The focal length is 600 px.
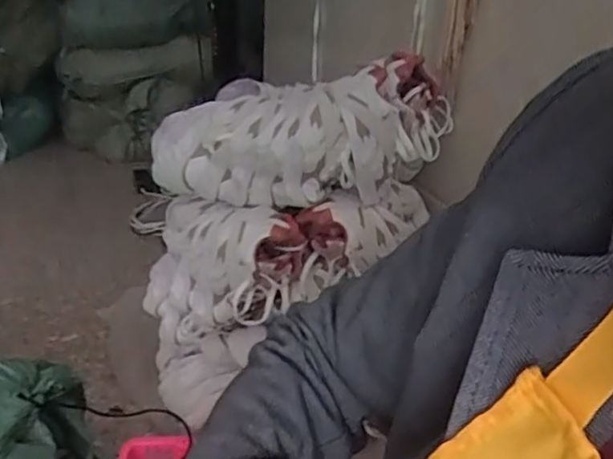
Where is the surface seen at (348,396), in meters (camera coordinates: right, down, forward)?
(0.026, 0.102, 0.371)

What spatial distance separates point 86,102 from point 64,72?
0.09 metres

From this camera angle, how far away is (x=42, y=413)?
0.77 m

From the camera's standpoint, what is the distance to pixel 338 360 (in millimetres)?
370

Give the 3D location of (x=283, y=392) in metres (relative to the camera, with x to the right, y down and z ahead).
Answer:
(-0.014, 0.097, 0.359)

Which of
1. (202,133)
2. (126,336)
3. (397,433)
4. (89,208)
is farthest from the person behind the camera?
(89,208)

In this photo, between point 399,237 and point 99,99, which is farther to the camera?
point 99,99

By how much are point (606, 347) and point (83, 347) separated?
101.0 centimetres

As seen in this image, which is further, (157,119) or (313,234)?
(157,119)

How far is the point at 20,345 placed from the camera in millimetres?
1074

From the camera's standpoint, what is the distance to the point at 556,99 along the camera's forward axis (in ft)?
0.88

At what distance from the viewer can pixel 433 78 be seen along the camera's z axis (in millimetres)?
769

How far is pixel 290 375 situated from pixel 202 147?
0.41 meters

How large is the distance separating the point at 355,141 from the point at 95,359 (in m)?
0.64

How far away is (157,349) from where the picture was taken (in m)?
1.00

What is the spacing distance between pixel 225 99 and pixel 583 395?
0.58 m

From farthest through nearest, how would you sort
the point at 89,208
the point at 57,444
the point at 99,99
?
the point at 89,208 > the point at 99,99 > the point at 57,444

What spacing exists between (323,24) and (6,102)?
53.3 centimetres

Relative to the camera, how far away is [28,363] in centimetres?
77.7

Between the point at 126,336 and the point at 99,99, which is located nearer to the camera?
the point at 99,99

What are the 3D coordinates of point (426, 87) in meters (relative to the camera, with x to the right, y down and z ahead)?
(0.153, -0.180, 0.768)

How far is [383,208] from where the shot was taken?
0.79m

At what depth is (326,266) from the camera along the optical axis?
83.0 centimetres
